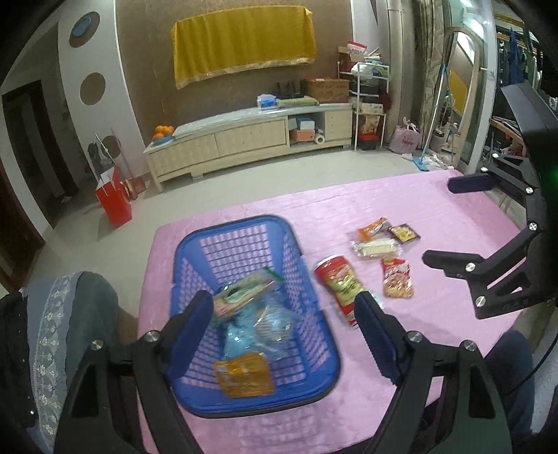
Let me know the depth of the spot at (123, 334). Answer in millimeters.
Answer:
About 507 mm
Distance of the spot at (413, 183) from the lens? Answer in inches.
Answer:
About 23.2 in
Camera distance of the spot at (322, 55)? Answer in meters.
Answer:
About 1.377 m
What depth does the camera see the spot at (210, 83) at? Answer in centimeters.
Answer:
About 136.7 cm
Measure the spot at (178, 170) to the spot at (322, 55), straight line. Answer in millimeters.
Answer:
About 1594 mm
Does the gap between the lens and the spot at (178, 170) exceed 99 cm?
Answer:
Yes
